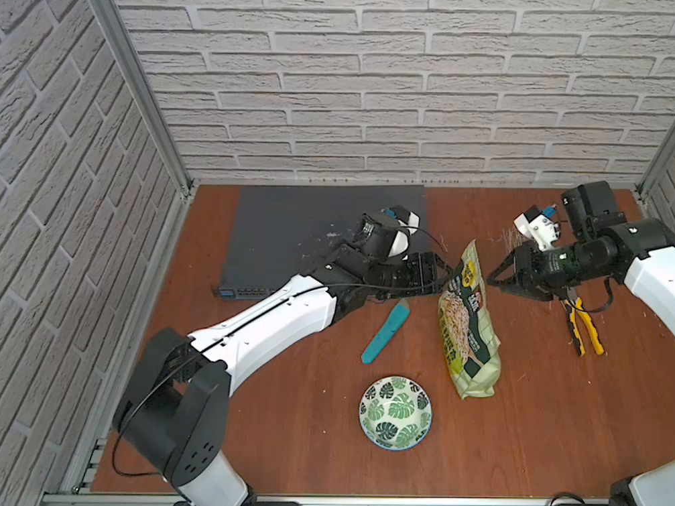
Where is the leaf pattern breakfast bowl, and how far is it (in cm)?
(395, 411), 86.2 cm
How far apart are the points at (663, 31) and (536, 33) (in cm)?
24.8
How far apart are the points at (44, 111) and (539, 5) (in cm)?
87.5
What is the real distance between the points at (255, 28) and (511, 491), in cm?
95.9
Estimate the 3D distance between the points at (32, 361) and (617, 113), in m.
1.22
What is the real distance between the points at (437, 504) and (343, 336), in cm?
34.1
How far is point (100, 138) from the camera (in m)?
0.92
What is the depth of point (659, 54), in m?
0.99
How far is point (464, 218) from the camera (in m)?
1.17
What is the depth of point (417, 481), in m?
0.81
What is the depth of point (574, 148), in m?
1.19
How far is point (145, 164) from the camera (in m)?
1.10
